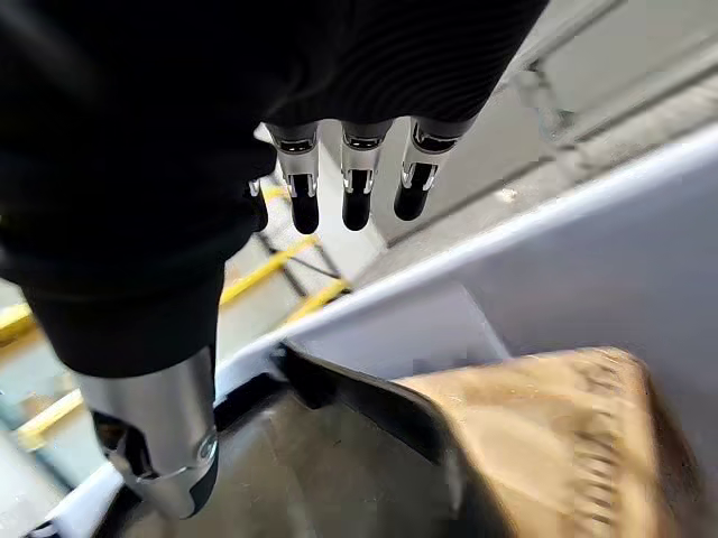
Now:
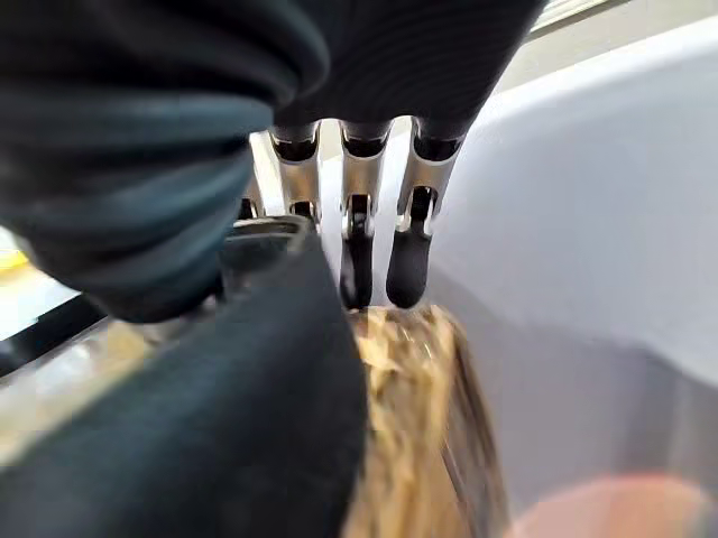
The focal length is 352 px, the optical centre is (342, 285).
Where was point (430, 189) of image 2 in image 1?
on the gripper
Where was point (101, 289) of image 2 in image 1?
on the gripper
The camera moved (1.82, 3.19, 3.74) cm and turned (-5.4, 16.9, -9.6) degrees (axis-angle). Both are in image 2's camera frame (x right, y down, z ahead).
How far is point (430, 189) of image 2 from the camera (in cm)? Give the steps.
Same point in image 1: it moves with the camera, so can't triangulate
Depth by eye ~ 13.2 cm
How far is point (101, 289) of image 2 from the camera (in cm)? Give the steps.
Same point in image 1: it moves with the camera, so can't triangulate
Depth by eye ~ 6.2 cm
